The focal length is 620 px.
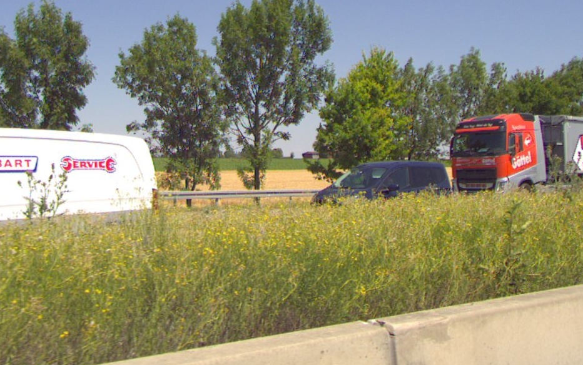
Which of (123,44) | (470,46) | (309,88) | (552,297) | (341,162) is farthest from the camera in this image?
(470,46)

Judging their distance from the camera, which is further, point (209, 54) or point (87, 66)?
point (209, 54)

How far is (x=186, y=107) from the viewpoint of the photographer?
88.3 feet

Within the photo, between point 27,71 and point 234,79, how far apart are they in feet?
36.8

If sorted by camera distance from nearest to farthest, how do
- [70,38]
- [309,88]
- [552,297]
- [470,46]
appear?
1. [552,297]
2. [70,38]
3. [309,88]
4. [470,46]

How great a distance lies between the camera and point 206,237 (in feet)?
11.4

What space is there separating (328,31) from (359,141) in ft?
20.5

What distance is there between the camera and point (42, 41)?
76.2ft

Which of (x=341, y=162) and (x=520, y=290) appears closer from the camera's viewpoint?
(x=520, y=290)

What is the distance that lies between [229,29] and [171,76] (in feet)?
12.2

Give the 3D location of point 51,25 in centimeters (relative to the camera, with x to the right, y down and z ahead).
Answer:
(-961, -606, 2336)

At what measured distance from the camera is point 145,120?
1171 inches

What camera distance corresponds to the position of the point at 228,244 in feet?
11.6

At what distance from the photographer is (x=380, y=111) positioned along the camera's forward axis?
35.0 metres

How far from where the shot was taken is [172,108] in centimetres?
2802

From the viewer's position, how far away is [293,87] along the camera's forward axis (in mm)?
30341

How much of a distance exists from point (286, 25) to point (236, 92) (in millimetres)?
3947

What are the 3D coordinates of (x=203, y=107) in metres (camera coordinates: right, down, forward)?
(-4.07, -3.30, 28.08)

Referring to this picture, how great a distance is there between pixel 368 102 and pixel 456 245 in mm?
31158

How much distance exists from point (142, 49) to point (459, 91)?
22.3 m

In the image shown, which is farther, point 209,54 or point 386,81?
point 386,81

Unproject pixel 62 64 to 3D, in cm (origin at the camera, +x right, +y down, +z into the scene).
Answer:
(-891, -442, 2285)

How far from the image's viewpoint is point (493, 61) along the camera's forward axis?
133ft
